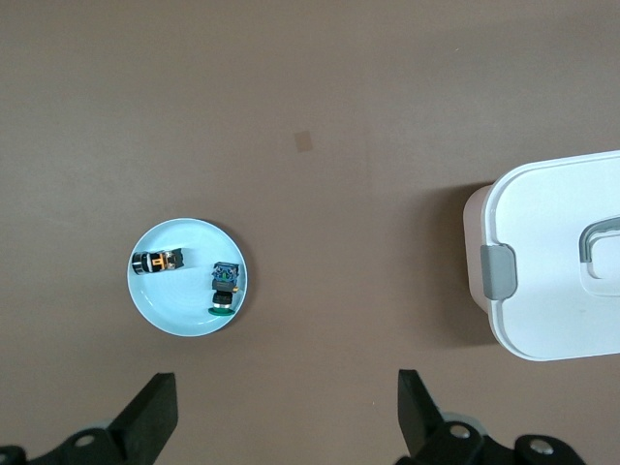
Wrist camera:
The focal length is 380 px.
How far is it from the orange switch at (157, 260) over to the green-capped switch at (225, 285)?
[A] 59 mm [B] 106 mm
Answer: [B]
Determine the distance from the spot at (167, 75) to the plate at (185, 305).
[A] 577 mm [B] 939 mm [C] 354 mm
Answer: [C]
How far back from the lens is the plate at (185, 305)?
[A] 591 mm [B] 1080 mm [C] 323 mm [D] 1973 mm
Answer: [A]
Not the pixel distance, the real one: how far is the spot at (373, 418) from the spot at (319, 248)?
[A] 190 mm [B] 295 mm
Answer: [B]
Give the depth of the green-capped switch at (225, 285) relative to the camera.
[A] 565 mm [B] 200 mm [C] 336 mm [D] 119 mm
Answer: [A]
